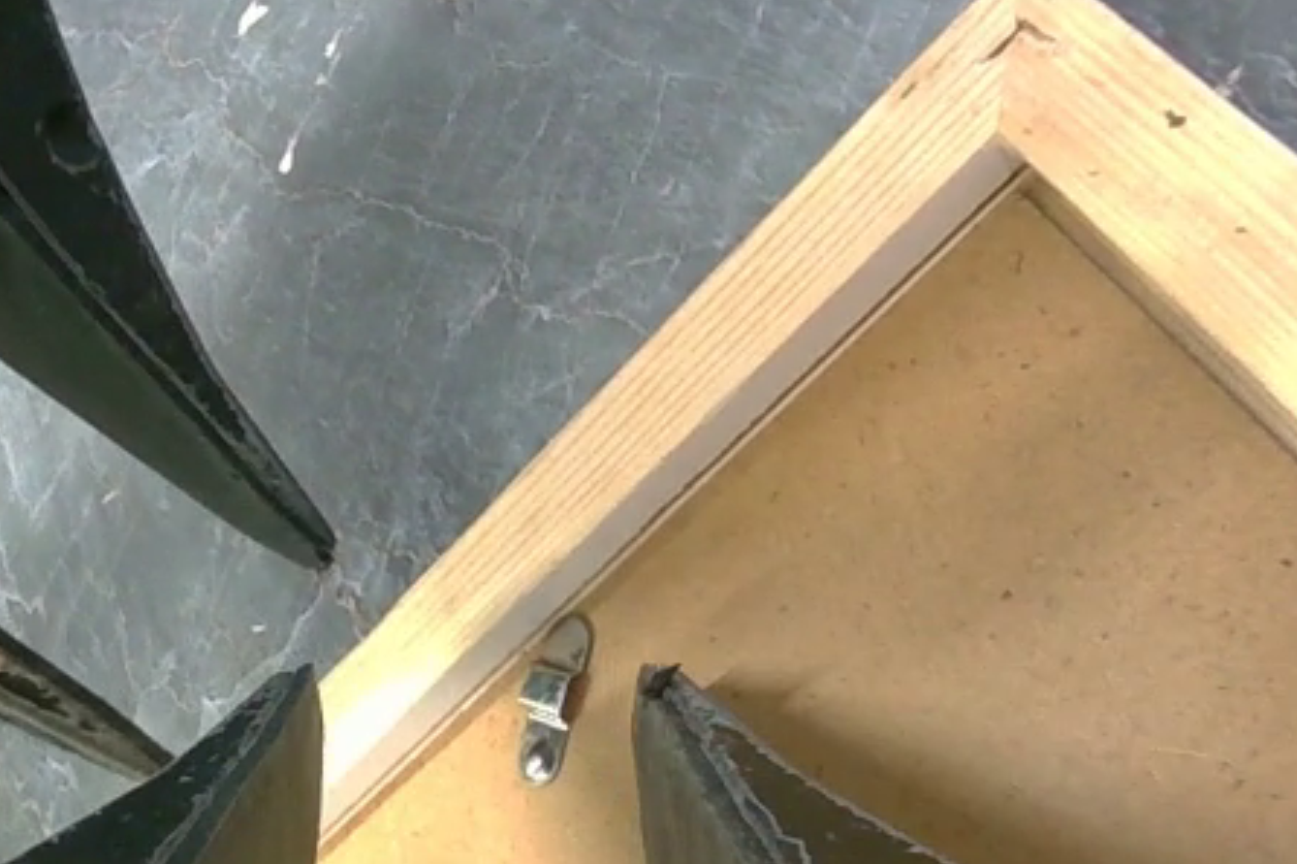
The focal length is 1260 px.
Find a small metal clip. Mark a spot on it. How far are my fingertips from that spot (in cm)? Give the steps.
Where the fingertips would meet: at (477, 696), depth: about 15.0 cm
Small metal clip: at (562, 658), depth: about 16.7 cm
Forward = object depth - fingertip depth = 16.7 - 15.0 = 1.7 cm
Right of the fingertips: about 1.1 cm
Down from the fingertips: about -0.3 cm
Straight-line distance = sqrt(forward^2 + right^2 + down^2) = sqrt(1.7^2 + 1.1^2 + (-0.3)^2) = 2.0 cm
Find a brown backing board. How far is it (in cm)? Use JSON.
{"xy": [1016, 586], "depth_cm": 12.8}
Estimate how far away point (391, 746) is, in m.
0.180
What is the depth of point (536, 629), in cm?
16.9
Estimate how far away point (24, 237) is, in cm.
15.7
